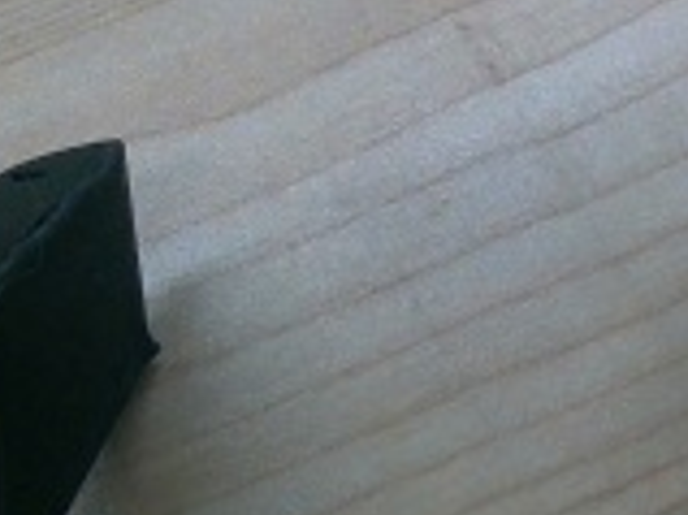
Between the surface at (23, 395) and the surface at (478, 395), which is at greater depth?
(A) the surface at (23, 395) (B) the surface at (478, 395)
(B)
distance from the surface at (23, 395) to the surface at (222, 447)?
(A) 0.3 cm (B) 3.4 cm (C) 1.6 cm (D) 0.7 cm
(B)
Could you work out the distance between the surface at (521, 456) and the surface at (478, 395)?
0.8 cm.
What distance separates the surface at (404, 119) from the surface at (616, 357)?
(A) 34.3 cm (B) 8.2 cm (C) 16.8 cm (D) 4.0 cm
(D)
what depth is the surface at (616, 357) at
(A) 10.8 cm (B) 18.0 cm
(A)
Can you tell how far the surface at (404, 119) is from the camera?
(A) 12.1 cm (B) 3.4 cm (C) 6.4 cm (D) 1.8 cm
(A)
